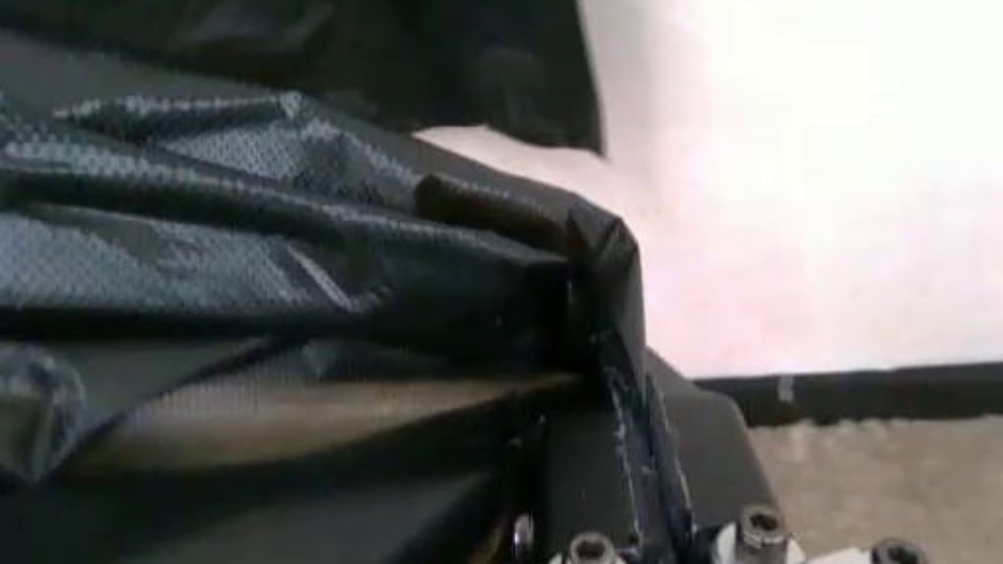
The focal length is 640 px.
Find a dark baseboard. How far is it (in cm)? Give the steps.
Location: (986, 389)
Opposite edges: (939, 366), (941, 419)
Apparent span = sqrt((941 - 939)**2 + (419 - 366)**2) = 53 px
Real span ~ 4.4 cm
Depth = focal length * real span / apparent span = 640 * 4.4 / 53 = 53.1 cm
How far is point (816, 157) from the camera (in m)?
0.396
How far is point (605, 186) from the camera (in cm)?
43.7
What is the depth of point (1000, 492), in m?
0.506
